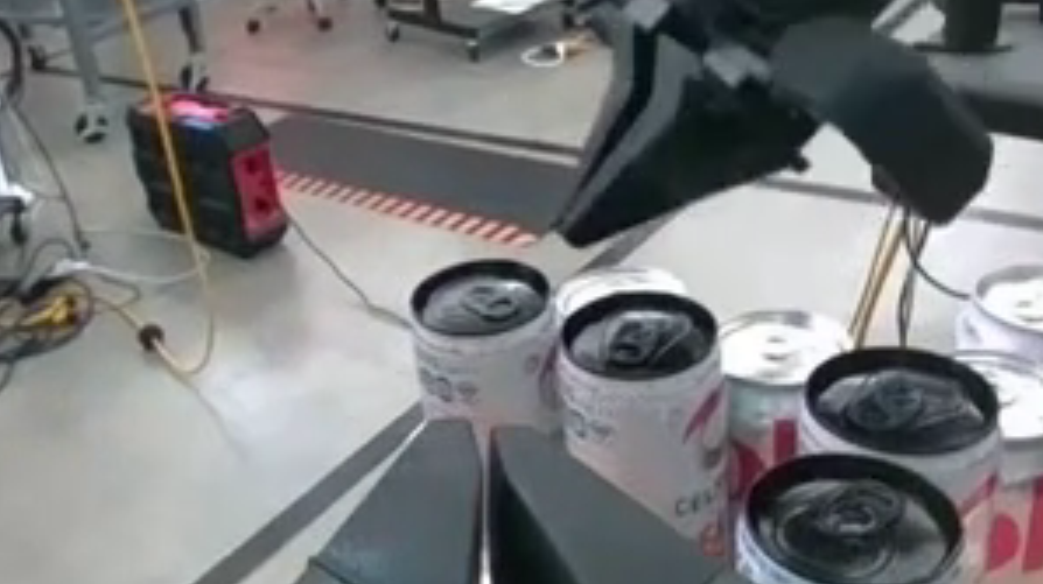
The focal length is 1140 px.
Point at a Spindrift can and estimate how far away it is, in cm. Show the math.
Pixel: (481, 309)
Opposite edges: (418, 355), (554, 343)
Apparent span = √((554 − 418)² + (355 − 343)²) = 137 px
Actual span ≈ 5.0 cm
Distance = focal length × actual span / apparent span = 1140 × 5.0 / 137 = 41.6 cm
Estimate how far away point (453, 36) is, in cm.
458.9
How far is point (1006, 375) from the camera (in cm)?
38.9
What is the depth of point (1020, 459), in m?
0.363
